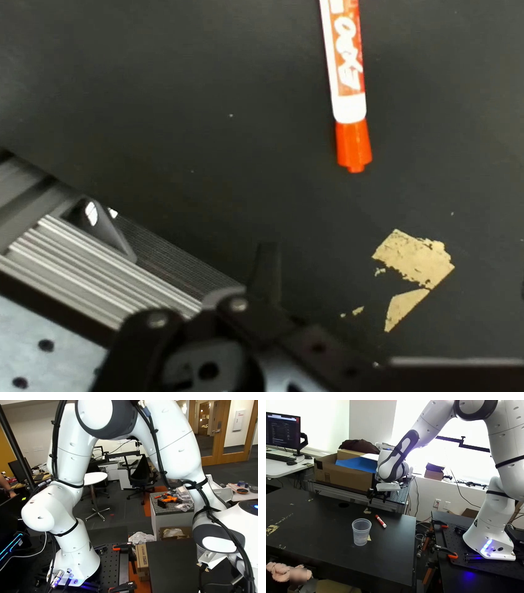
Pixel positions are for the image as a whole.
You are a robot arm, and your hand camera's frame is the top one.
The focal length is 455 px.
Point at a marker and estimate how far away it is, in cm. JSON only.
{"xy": [347, 76], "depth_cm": 22.9}
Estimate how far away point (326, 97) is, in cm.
24.4
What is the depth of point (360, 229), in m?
0.280
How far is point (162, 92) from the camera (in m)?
0.236
